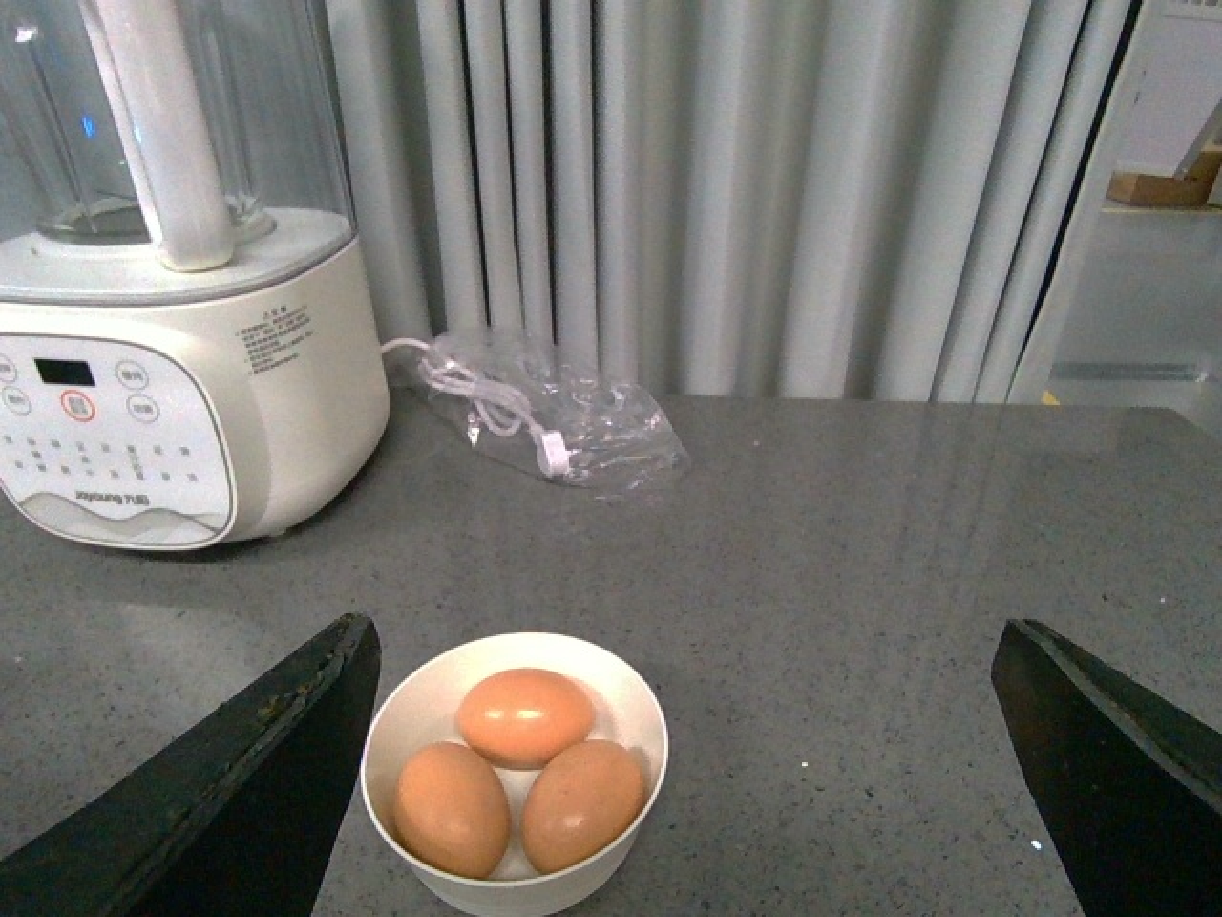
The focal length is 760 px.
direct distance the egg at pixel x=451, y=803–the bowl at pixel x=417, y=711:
53 mm
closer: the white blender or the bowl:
the bowl
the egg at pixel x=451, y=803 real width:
48 mm
